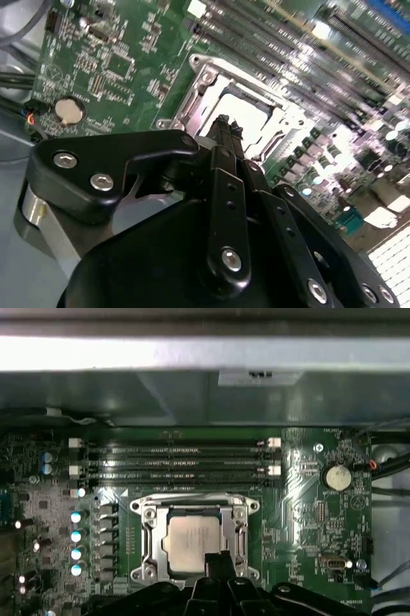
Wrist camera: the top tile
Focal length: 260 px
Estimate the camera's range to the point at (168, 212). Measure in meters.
0.078m
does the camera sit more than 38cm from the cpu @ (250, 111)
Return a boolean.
false
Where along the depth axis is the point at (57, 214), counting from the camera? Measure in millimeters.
69mm
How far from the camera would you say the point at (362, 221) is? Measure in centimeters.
23.8cm
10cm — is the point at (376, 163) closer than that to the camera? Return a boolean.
false
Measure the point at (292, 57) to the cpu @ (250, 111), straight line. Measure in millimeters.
45mm
